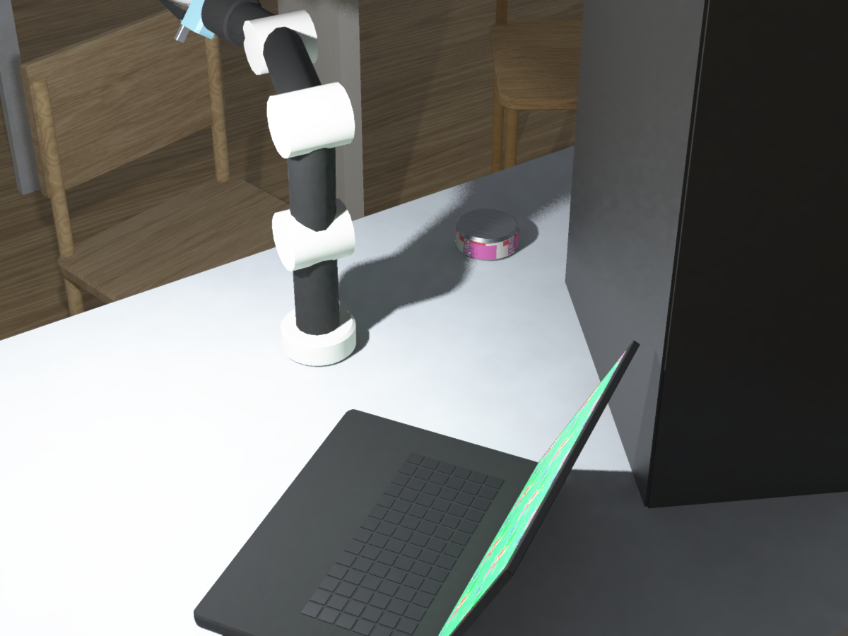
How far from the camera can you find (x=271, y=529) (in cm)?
156.3

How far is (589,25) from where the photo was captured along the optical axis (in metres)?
1.708

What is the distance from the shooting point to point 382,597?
148.3 centimetres

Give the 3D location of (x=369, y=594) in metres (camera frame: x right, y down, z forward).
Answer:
(-0.054, 0.276, 1.486)

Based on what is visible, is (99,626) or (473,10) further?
(473,10)

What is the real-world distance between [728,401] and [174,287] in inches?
30.33

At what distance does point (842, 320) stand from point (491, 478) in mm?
409

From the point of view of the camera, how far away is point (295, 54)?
5.841 ft

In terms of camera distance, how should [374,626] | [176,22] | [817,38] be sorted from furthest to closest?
[176,22] → [374,626] → [817,38]

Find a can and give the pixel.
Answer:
(487, 234)

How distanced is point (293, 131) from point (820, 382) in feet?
2.019

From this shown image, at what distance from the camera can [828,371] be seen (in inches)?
60.01

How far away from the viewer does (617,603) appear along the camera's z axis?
1494mm

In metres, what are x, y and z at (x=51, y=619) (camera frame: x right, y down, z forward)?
(-0.368, 0.298, 1.476)

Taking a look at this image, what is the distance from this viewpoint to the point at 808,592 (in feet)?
4.944

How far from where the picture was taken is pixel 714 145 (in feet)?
4.427

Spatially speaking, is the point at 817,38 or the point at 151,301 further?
the point at 151,301

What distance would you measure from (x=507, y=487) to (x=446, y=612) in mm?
194
